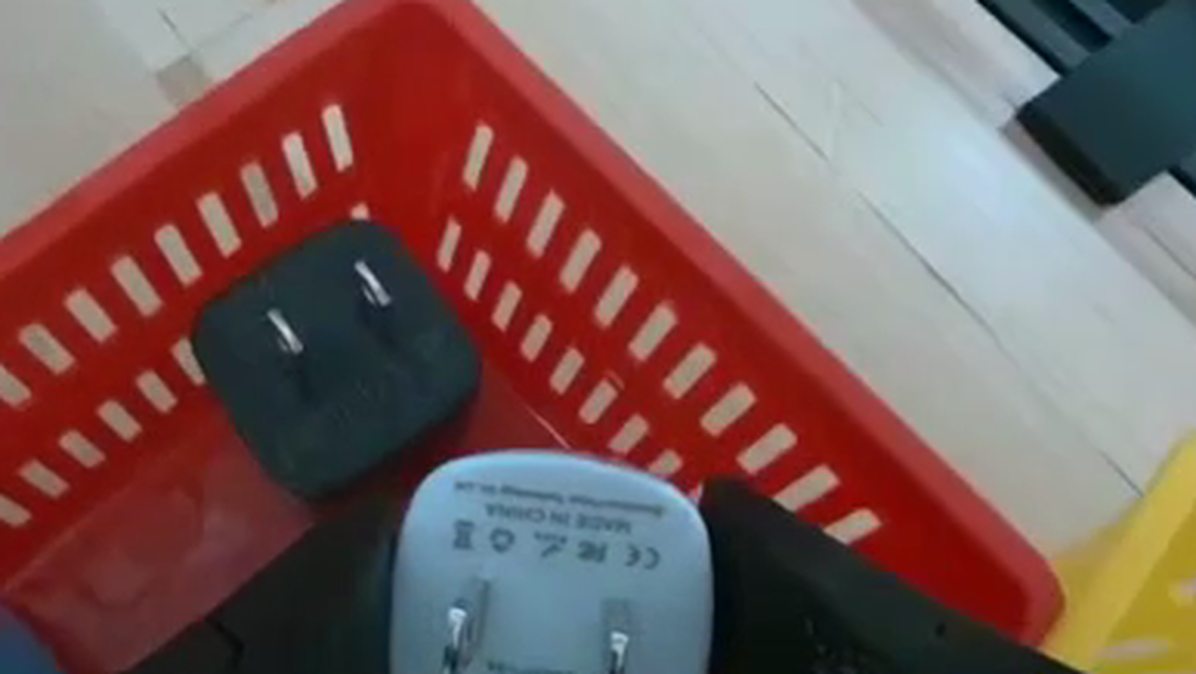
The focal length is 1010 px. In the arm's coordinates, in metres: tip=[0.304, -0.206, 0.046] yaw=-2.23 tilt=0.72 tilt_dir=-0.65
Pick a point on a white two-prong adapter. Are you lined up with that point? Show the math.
White two-prong adapter: pixel (551, 613)
Going straight down, the gripper lands at: (550, 522)
Gap right in the picture ≈ -0.001 m
Gap up in the picture ≈ -0.011 m
Picture right, in the arm's axes = (cos(yaw), sin(yaw)) = (cos(-2.23), sin(-2.23)) = (-0.612, -0.790)
Picture up, in the arm's axes = (-sin(yaw), cos(yaw)) = (0.790, -0.612)
Move = gap right × picture right + gap up × picture up = -0.001 × (-0.612, -0.790) + (-0.011) × (0.790, -0.612) = (-0.008, 0.008) m
Target = tip + move = (0.304, -0.206) + (-0.008, 0.008) = (0.296, -0.198) m
Length of the move = √((-0.008)² + 0.008²) = 0.011 m
Lined up (within 0.02 m)? 0.011 < 0.02, so yes
